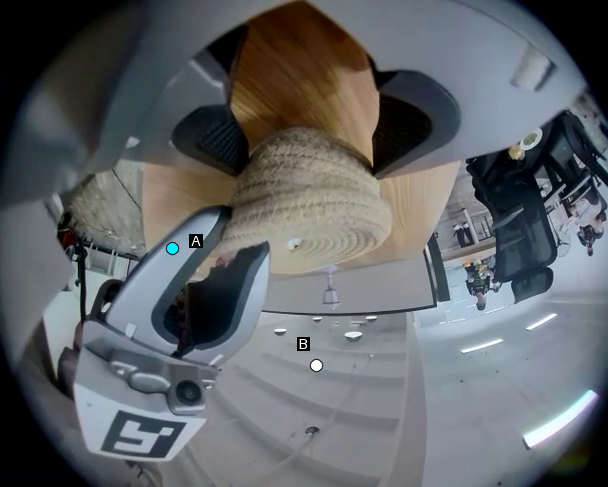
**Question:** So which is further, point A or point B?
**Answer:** point B

